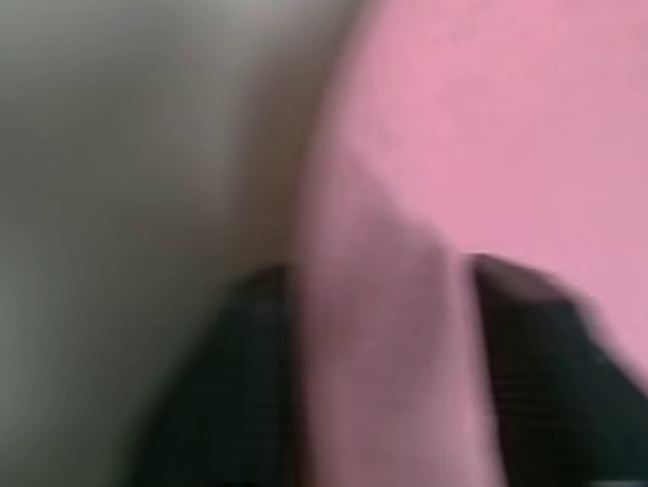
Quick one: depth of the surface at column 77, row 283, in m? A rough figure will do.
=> 0.09 meters
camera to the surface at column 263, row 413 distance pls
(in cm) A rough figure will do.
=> 7 centimeters
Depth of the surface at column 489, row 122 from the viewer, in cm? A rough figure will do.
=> 11 centimeters
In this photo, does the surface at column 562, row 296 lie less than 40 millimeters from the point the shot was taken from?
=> no
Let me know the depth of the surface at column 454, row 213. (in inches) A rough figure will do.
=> 4 inches
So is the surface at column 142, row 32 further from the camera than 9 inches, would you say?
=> no
